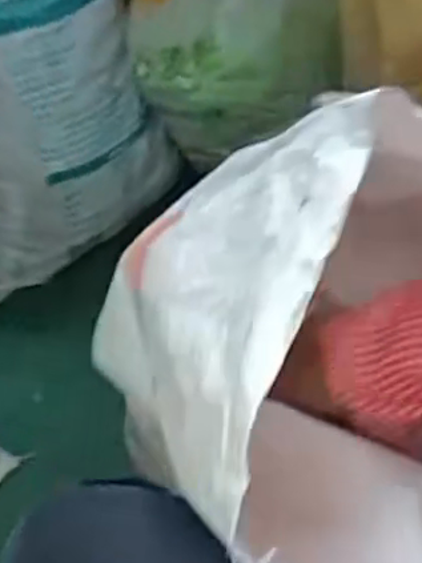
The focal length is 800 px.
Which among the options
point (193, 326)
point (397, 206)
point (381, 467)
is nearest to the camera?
point (193, 326)

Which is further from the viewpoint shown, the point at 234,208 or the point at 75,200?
the point at 75,200

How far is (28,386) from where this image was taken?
115.9 cm

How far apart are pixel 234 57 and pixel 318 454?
0.69 meters

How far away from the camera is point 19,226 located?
120.0cm

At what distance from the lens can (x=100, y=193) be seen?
118.1 cm

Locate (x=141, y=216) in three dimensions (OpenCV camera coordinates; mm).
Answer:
(-108, -103, 1254)

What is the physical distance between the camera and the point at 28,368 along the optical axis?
3.865ft

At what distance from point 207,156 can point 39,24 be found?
1.061ft

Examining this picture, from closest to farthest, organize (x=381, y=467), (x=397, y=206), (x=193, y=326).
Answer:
(x=193, y=326), (x=381, y=467), (x=397, y=206)

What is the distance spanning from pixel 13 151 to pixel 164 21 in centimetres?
27.2

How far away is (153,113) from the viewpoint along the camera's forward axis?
3.890 feet

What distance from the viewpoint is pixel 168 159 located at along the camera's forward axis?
4.145 ft

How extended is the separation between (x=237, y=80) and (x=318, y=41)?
122 millimetres

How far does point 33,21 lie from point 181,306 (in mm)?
721

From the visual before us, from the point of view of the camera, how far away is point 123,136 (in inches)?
45.88

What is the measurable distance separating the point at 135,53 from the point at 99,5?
0.08m

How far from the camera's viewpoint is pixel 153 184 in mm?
1252

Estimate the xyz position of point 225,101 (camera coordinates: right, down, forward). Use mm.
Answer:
(20, -243, 1074)

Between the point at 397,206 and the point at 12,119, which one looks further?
the point at 12,119

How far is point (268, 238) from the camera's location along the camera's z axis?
34.7 centimetres

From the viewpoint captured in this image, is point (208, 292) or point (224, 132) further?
point (224, 132)

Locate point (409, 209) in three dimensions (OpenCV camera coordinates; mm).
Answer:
(168, -61, 671)
